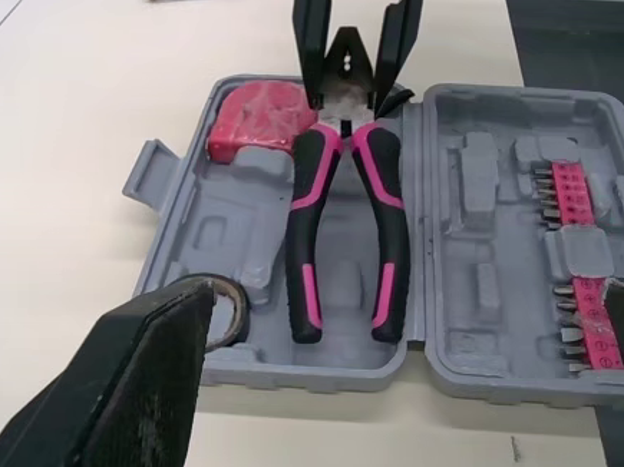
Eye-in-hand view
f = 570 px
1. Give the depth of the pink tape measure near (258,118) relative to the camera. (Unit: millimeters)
324
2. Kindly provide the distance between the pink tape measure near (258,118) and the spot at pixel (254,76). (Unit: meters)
0.041
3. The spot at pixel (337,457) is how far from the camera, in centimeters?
22.4
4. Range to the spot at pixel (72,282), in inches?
11.5
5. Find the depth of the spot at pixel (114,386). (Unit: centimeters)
6.5
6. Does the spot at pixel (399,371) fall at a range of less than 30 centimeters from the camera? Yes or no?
yes
